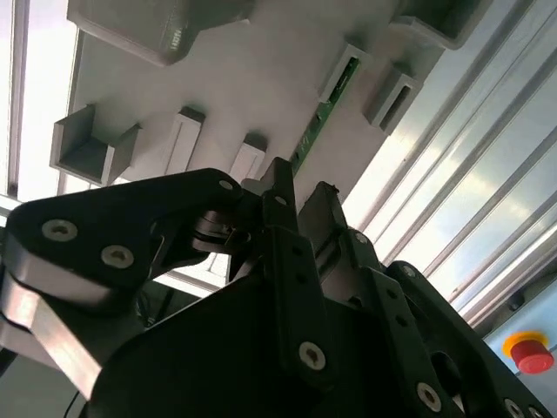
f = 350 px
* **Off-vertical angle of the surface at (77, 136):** 3 degrees
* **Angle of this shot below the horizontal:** 58 degrees
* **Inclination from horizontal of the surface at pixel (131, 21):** 2 degrees
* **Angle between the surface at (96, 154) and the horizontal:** 81 degrees
